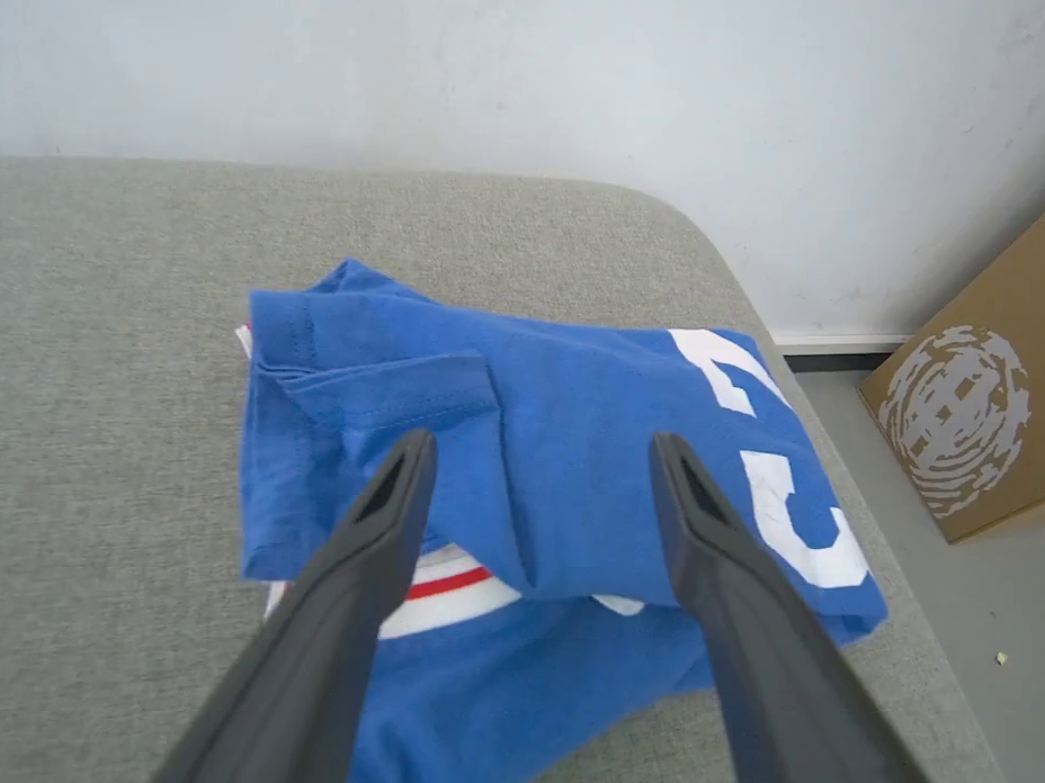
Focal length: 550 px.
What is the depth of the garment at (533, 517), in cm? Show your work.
True size ≈ 14.8 cm
Endpoints: (443, 305), (620, 720)
Size in pixels = sqrt((620 - 443)^2 + (720 - 305)^2) = 451 px
Distance = focal length * true size / size in pixels = 550 * 14.8 / 451 = 18.0 cm
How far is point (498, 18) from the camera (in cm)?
37.8
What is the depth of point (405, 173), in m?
0.343
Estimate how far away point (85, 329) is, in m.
0.215
